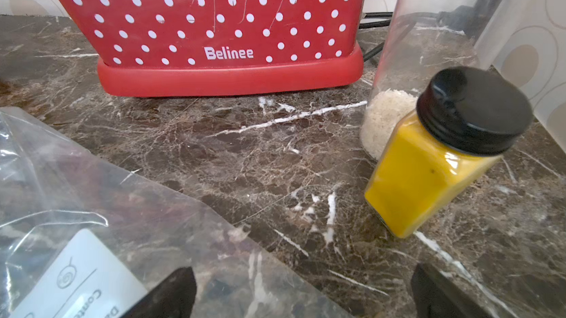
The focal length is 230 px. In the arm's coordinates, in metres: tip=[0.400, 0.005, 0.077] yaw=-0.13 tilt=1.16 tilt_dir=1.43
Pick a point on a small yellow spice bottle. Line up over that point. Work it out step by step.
Small yellow spice bottle: at (472, 116)
Going straight down, the gripper lands at: (302, 303)
Error right in the picture ≈ 0.068 m
Error up in the picture ≈ 0.047 m
Picture right, in the arm's axes = (cos(yaw), sin(yaw)) = (cos(-0.13), sin(-0.13)) = (0.992, -0.130)
Picture up, in the arm's axes = (-sin(yaw), cos(yaw)) = (0.130, 0.992)
Move = error right × picture right + error up × picture up = 0.068 × (0.992, -0.130) + 0.047 × (0.130, 0.992) = (0.074, 0.038) m
Goal = tip + move = (0.400, 0.005) + (0.074, 0.038) = (0.474, 0.043) m
Distance to move = √(0.074² + 0.038²) = 0.083 m
Lined up to begin with (within 0.02 m)? 0.083 ≥ 0.02, so no
